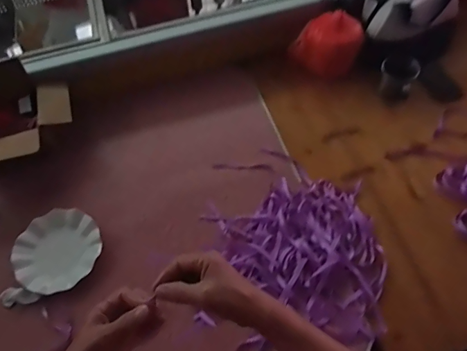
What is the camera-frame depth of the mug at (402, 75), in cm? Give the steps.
Edge pixels: (399, 54), (399, 101)
Physical size across the line of sight ≈ 11.5 cm
Size in the image = 101 − 54 = 47 px
Focal length ≈ 390 px
Depth = focal length × physical size ÷ size in the image = 390 × 11.5 ÷ 47 = 95.4 cm
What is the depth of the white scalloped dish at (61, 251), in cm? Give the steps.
Edge pixels: (11, 251), (101, 251)
Physical size across the line of sight ≈ 19.5 cm
Size in the image = 101 − 11 = 90 px
Depth = focal length × physical size ÷ size in the image = 390 × 19.5 ÷ 90 = 84.5 cm
